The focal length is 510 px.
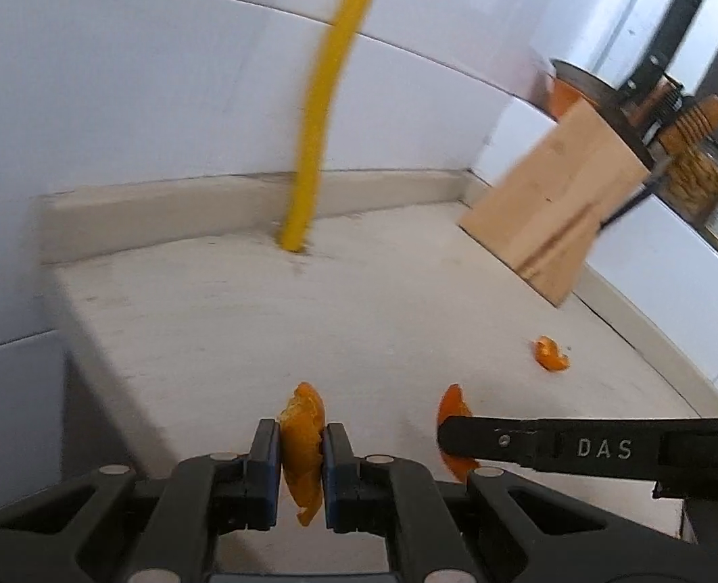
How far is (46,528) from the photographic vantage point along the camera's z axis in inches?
2.60

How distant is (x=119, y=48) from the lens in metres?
0.222

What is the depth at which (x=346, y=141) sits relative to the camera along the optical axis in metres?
0.433

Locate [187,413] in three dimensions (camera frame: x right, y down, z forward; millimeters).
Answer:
(-83, 59, 230)

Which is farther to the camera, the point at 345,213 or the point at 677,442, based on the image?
the point at 345,213

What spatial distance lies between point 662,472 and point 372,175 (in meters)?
0.388

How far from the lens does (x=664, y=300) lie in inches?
22.02

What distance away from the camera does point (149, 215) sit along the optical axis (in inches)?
11.82

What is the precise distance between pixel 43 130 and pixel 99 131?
0.035m

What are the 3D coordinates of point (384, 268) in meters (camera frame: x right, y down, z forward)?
(0.022, -0.020, 0.432)

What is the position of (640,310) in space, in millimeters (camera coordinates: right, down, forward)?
(367, 20, 580)

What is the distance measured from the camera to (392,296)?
0.402m

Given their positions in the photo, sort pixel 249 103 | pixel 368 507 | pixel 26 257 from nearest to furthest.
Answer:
pixel 368 507 → pixel 26 257 → pixel 249 103

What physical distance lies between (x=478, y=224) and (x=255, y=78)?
0.348 meters

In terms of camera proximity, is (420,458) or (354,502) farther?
(420,458)

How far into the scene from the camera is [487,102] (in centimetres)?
58.4

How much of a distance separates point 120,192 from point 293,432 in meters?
0.223

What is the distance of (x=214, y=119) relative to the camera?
30.8 centimetres

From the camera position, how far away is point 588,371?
46.7 centimetres

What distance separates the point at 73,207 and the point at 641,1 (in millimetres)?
825

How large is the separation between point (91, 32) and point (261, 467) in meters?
0.228

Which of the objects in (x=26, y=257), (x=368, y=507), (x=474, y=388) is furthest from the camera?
(x=474, y=388)

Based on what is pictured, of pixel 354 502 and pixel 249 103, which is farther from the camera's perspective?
pixel 249 103
